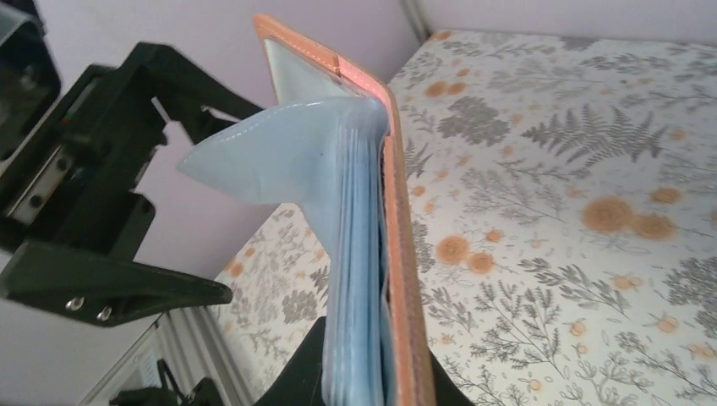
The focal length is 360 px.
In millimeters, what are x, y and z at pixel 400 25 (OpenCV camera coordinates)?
(84, -375, 750)

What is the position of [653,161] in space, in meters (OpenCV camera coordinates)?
(0.323, -0.050, 0.396)

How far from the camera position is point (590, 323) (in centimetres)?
34.4

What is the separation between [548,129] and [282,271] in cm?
44.8

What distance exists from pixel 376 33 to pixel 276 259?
0.481 meters

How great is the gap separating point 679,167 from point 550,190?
0.124 m

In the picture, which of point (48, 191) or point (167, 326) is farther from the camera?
point (167, 326)

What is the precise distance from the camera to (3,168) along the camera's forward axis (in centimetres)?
15.3

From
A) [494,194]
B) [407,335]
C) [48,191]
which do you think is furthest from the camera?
[494,194]

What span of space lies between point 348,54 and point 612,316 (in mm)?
603

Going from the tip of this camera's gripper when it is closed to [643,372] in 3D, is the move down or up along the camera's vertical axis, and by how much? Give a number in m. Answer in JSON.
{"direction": "down", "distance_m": 0.108}

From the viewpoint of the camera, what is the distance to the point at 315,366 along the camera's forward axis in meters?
0.065

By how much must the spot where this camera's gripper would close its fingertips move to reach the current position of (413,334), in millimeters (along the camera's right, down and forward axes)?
(9, -9, -25)

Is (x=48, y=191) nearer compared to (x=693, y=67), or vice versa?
(x=48, y=191)

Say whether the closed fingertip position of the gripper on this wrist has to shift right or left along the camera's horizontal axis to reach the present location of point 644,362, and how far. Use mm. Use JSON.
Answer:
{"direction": "right", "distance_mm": 243}

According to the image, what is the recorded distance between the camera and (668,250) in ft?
1.129

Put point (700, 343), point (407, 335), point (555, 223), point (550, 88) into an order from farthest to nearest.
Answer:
point (550, 88) > point (555, 223) > point (700, 343) > point (407, 335)

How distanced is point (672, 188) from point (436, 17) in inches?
21.32

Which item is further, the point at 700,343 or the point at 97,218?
the point at 700,343

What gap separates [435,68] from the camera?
2.245 ft

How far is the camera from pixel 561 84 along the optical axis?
51.5 centimetres

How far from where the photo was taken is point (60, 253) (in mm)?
141

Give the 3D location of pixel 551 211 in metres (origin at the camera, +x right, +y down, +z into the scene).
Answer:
(0.224, 0.007, 0.422)

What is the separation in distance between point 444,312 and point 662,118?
0.338m

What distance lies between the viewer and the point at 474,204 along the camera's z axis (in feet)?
1.578

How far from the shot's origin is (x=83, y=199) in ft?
0.577

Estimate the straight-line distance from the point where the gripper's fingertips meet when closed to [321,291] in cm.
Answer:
44.9
